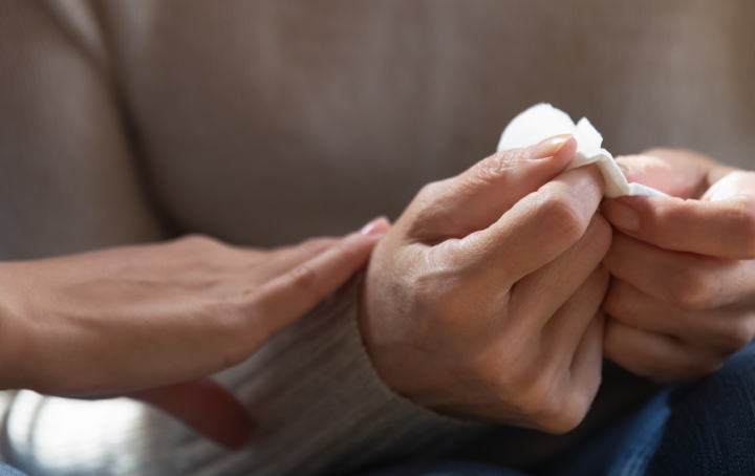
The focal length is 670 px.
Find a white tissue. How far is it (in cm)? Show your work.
Pixel: (586, 145)
Opposite edges: (517, 115), (666, 195)
Size in the image = √((666 − 517)² + (195 − 115)²) = 169 px
Actual size ≈ 6.3 cm
Distance = focal length × actual size / size in the image = 670 × 6.3 / 169 = 25.0 cm
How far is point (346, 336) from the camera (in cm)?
32.5
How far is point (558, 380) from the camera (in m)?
0.260
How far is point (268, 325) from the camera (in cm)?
31.4
